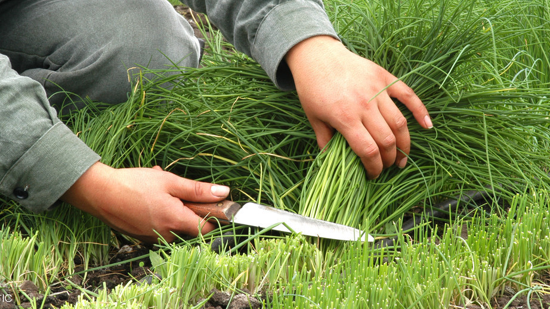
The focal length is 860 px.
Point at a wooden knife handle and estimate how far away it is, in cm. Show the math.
Location: (215, 209)
Opposite edges: (185, 205), (239, 209)
Size in the image = √((239 - 185)² + (209 - 205)²) = 54 px
Real size ≈ 6.5 cm
Distance = focal length · real size / size in the image = 860 · 6.5 / 54 = 103.5 cm
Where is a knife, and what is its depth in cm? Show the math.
Location: (274, 218)
Opposite edges: (185, 203), (371, 238)
Size in the image = √((371 - 185)² + (238 - 203)²) = 189 px
Real size ≈ 22.0 cm
Distance = focal length · real size / size in the image = 860 · 22.0 / 189 = 100.1 cm
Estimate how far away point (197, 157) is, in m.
1.17
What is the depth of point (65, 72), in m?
1.25
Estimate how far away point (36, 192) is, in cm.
100.1
